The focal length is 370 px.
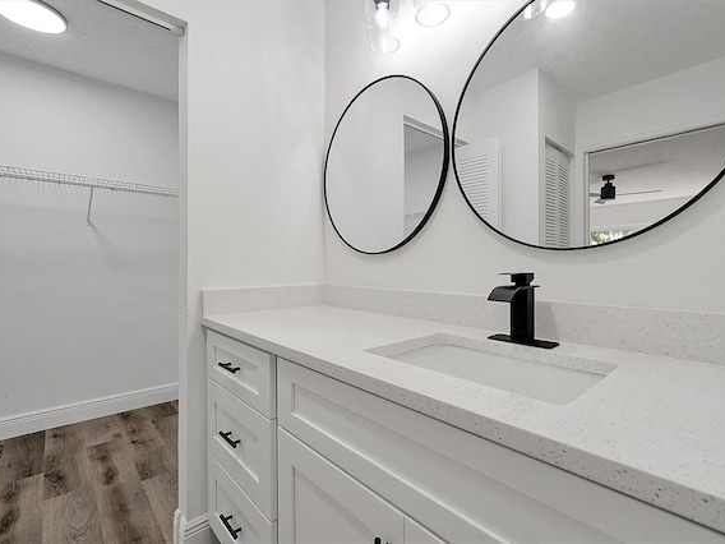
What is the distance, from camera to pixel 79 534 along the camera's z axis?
4.85ft

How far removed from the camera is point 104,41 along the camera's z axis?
2188 mm

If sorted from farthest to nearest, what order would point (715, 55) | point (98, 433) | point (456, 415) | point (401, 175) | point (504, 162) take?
point (98, 433) > point (401, 175) > point (504, 162) > point (715, 55) > point (456, 415)

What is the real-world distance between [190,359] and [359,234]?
85 centimetres

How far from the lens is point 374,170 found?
1.59 metres

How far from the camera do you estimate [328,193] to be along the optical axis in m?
1.79

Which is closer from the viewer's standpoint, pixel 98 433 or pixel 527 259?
pixel 527 259

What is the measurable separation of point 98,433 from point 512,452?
275cm

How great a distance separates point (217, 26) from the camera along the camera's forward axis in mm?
1493

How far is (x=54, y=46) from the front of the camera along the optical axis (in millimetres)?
2236

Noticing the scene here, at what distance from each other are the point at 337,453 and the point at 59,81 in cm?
306

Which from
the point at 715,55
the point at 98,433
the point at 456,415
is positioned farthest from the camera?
the point at 98,433

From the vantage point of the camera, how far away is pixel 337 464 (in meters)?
0.80

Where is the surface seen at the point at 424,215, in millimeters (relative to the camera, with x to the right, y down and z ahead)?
(234, -214, 1370)

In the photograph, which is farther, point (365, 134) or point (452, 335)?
point (365, 134)

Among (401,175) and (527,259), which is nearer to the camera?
(527,259)

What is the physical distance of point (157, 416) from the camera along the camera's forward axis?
261cm

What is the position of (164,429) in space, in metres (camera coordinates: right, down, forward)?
(-1.29, 1.02, 2.41)

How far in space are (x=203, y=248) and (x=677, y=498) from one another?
1.49 meters

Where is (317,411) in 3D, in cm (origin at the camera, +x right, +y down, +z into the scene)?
(-11, 34, 88)

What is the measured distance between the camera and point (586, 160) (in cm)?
99

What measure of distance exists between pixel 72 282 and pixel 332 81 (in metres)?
2.19

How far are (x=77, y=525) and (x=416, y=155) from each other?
79.9 inches
